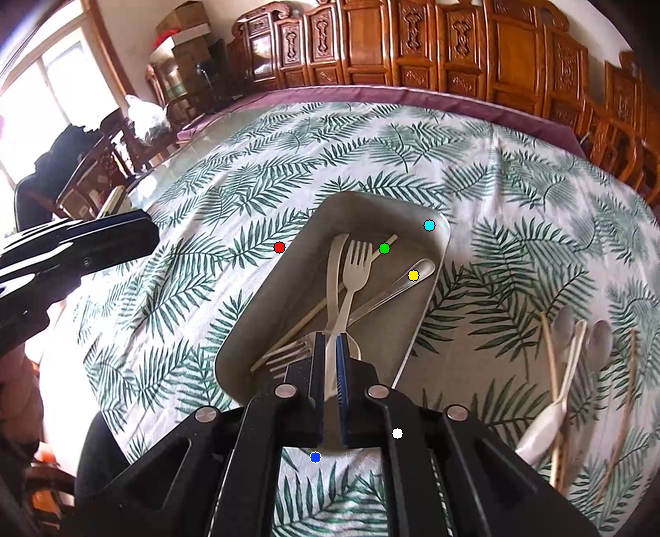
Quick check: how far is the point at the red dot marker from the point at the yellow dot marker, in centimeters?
Around 15.4 cm, point to point.
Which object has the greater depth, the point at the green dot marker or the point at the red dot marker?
I think the point at the red dot marker.
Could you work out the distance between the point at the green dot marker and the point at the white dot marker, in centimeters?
That's roughly 20.7 cm.
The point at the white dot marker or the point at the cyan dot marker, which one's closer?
The point at the white dot marker is closer.
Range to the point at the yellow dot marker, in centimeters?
I'd estimate 23.1 cm.
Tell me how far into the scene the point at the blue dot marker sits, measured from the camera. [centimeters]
Roughly 16.3 cm.
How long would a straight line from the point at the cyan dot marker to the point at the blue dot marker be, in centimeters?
About 21.9 cm.
